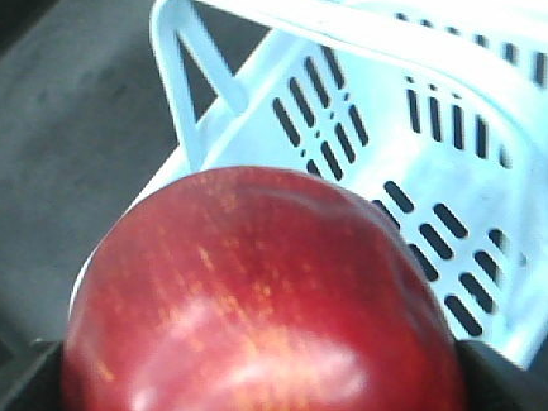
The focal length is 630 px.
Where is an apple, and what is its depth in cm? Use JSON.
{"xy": [263, 388], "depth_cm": 9.3}
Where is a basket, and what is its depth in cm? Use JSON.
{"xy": [491, 114], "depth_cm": 21.1}
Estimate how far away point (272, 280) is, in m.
0.101
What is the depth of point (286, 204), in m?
0.114
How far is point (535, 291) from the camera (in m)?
0.269
